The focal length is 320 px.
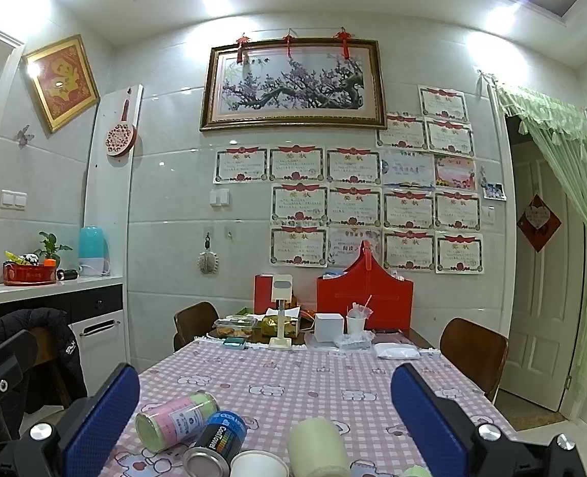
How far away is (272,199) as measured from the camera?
1.541 metres

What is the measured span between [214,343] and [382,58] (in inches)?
65.42

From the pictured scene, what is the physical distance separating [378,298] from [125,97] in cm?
182.3

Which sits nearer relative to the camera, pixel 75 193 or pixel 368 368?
pixel 368 368

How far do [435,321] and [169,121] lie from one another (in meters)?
1.783

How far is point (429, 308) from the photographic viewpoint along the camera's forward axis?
143.3 cm

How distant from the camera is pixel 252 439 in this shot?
17.28 inches

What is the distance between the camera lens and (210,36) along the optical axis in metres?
1.636

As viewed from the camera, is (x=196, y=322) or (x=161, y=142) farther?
(x=161, y=142)

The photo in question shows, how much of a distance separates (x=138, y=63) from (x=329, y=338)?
2.005 meters

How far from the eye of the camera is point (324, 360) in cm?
85.8

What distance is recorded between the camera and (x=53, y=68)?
1198 mm

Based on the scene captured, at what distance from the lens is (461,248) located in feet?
4.696

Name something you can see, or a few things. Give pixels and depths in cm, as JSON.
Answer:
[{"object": "certificates", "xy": [347, 193], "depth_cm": 150.5}]

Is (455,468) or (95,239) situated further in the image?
(95,239)

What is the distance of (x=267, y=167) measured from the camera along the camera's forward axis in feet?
5.093

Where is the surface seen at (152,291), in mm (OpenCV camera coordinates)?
(-763, 275, 1578)

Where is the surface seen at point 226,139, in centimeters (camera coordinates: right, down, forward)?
(-34.0, -52.5, 158.4)
